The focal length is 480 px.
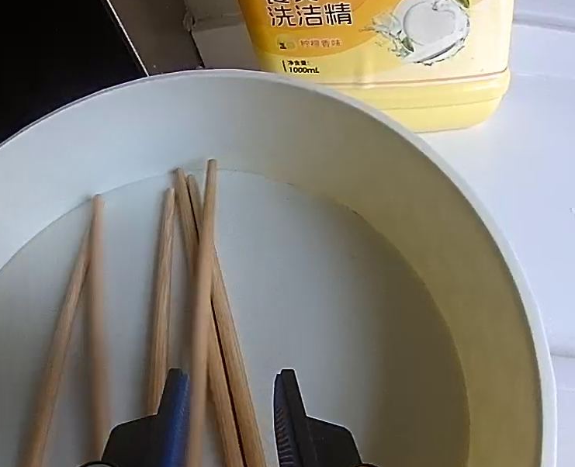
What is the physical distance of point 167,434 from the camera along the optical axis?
0.085 metres

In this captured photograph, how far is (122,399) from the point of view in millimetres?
183

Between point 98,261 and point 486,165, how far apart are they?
0.693 feet

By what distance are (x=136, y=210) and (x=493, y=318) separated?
7.06 inches

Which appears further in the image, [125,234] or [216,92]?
[125,234]

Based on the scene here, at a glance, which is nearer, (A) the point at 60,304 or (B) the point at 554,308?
(B) the point at 554,308

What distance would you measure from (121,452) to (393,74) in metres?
0.208

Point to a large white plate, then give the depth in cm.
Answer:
(515, 308), 12.2 cm

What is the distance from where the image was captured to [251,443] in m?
0.162

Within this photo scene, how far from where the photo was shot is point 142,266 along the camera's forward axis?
0.718ft

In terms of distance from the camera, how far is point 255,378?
179 millimetres

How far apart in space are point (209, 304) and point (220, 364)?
28mm

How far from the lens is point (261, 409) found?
17.2 cm

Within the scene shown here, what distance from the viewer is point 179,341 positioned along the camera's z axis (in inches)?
7.57

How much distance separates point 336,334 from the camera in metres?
0.185

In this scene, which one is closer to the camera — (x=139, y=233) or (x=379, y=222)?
(x=379, y=222)

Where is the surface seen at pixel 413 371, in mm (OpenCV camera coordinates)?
(49, 51, 171)

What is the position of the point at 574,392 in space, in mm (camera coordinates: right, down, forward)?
(120, 61, 163)
